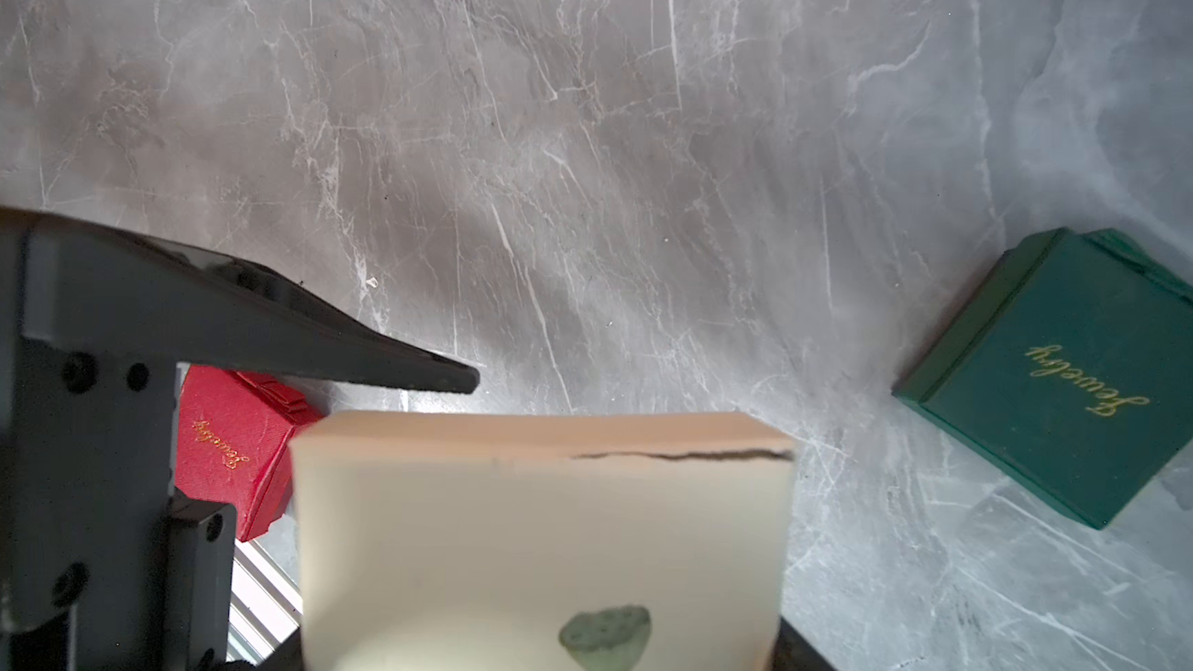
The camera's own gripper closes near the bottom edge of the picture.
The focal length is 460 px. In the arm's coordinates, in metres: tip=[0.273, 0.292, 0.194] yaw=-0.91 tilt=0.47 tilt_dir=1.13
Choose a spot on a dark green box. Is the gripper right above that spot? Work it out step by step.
Dark green box: at (1066, 375)
Spot straight below the gripper: (544, 638)
Error right in the image ≈ 0.188 m
Error up in the image ≈ 0.048 m
Image right, in the arm's axes = (cos(yaw), sin(yaw)) = (cos(-0.91), sin(-0.91)) = (0.614, -0.790)
Image up, in the arm's axes = (-sin(yaw), cos(yaw)) = (0.790, 0.614)
Move = error right × image right + error up × image up = 0.188 × (0.614, -0.790) + 0.048 × (0.790, 0.614) = (0.153, -0.119) m
New position = tip + move = (0.273, 0.292) + (0.153, -0.119) = (0.426, 0.173) m
Length of the move = √(0.153² + (-0.119)²) = 0.194 m
Lined up (within 0.02 m)? 0.194 ≥ 0.02, so no
